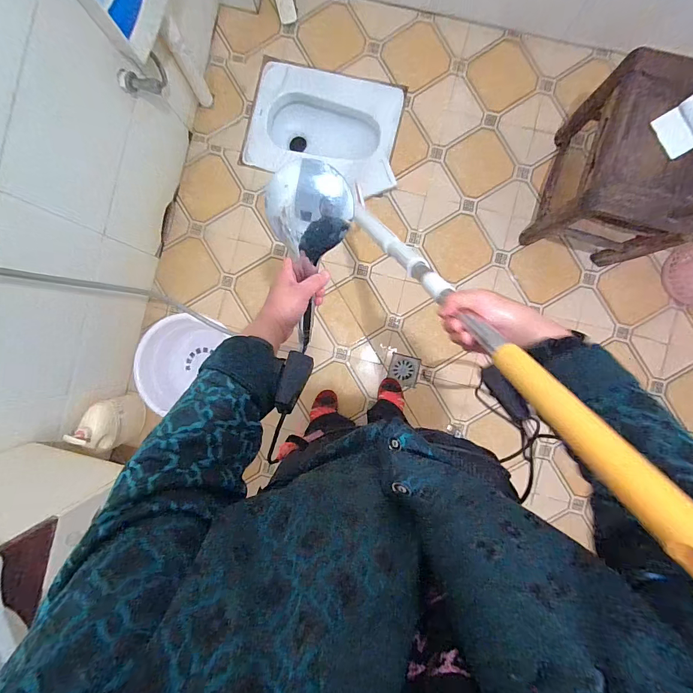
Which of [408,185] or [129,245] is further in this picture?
[408,185]

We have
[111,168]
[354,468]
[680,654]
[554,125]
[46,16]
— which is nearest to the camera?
[680,654]

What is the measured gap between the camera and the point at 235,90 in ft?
4.145

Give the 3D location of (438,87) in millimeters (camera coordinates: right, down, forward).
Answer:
(310, -875, 1248)

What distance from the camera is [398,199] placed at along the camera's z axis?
4.120 ft

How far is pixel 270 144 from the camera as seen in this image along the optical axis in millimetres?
1287

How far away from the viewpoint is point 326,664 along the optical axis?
0.156m

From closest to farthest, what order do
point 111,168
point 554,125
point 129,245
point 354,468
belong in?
point 354,468, point 111,168, point 129,245, point 554,125

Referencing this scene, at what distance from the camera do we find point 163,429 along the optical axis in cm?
31.5

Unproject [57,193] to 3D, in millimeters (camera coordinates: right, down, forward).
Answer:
(-645, -342, 823)

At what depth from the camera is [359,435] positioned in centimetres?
40.2

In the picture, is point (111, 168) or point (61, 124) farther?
point (111, 168)

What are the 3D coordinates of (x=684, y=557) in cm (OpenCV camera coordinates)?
(18.5, 11.5, 20.0)

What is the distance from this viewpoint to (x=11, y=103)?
0.704m

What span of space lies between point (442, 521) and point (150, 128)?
124.9cm

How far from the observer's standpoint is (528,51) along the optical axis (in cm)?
124.5

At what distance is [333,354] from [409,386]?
28.0 centimetres

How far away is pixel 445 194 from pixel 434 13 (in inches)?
23.81

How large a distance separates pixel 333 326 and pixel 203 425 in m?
0.950

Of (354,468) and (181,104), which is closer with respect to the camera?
(354,468)

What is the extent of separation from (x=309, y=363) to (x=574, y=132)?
4.079 feet

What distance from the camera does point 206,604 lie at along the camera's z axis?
0.606 ft

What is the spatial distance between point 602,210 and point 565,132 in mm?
441
